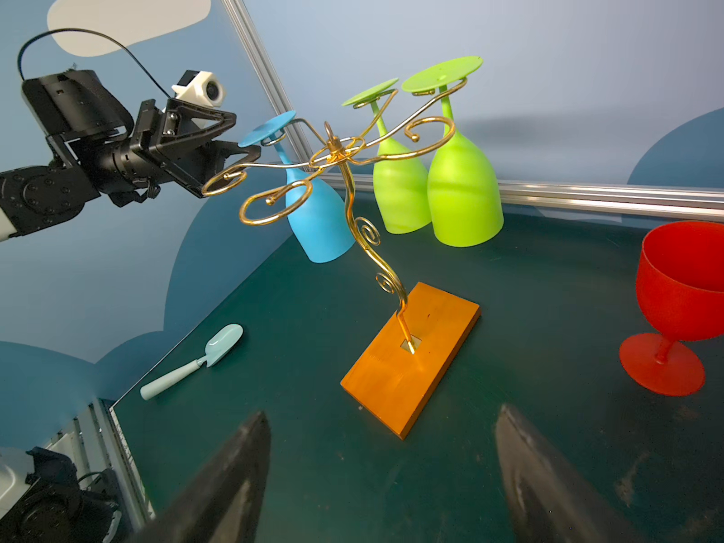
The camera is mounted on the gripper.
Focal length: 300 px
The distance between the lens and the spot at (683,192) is 400 millimeters.
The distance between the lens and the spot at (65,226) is 607 millimeters.
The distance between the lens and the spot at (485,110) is 514 millimeters.
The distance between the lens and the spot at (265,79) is 785 millimeters.
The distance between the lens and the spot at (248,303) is 740 millimeters.
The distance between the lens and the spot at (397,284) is 375 millimeters.
